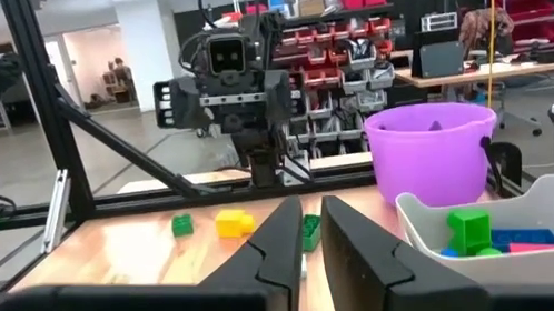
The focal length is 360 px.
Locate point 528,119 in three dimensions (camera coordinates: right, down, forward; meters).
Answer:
(2.176, -0.314, 3.104)

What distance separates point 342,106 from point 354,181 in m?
1.645

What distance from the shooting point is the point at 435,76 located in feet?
6.739

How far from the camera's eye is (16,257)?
2.390 m

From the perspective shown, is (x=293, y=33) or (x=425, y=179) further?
(x=293, y=33)

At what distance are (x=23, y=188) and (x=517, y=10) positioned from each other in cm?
519.2

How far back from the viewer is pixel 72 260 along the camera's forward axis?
555 millimetres

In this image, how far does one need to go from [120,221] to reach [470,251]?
0.571 meters

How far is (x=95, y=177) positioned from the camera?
3.415 m

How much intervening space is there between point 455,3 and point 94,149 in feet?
14.908

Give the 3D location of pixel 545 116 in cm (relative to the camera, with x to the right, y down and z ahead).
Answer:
(234.3, -34.6, 313.2)

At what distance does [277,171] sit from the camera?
26.84 inches

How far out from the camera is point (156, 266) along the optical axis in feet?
1.660

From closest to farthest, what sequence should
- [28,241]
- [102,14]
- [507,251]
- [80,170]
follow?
1. [507,251]
2. [80,170]
3. [28,241]
4. [102,14]

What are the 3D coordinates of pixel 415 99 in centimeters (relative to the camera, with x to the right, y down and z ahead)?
(84.8, -34.6, 220.5)

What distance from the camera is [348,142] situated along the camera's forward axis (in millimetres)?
2215

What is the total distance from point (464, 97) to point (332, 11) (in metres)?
1.100

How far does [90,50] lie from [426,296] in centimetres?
559.3

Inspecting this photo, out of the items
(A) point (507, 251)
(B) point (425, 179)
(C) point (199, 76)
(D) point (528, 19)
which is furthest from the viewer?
(D) point (528, 19)

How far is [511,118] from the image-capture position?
3.262m

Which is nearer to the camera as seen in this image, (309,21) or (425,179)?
(425,179)

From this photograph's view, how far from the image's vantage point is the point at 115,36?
4.815m

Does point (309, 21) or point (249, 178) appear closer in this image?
point (249, 178)
